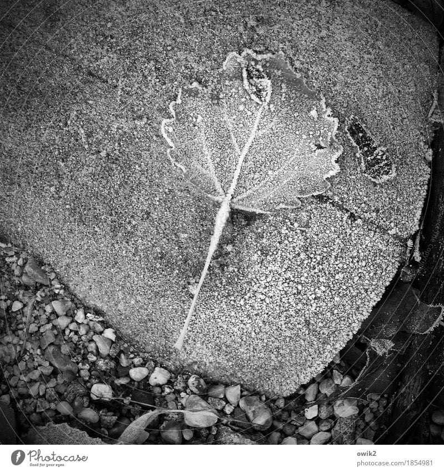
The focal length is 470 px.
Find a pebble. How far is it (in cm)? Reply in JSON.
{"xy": [60, 359], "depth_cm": 15.7}
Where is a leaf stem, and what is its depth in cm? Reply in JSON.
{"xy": [219, 225], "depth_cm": 15.7}
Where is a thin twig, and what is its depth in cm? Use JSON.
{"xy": [28, 322], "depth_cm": 15.9}
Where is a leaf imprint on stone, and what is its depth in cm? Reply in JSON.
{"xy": [252, 140], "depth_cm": 15.6}
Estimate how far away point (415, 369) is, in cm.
16.0
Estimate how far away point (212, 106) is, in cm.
15.7
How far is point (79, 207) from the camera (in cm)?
15.9
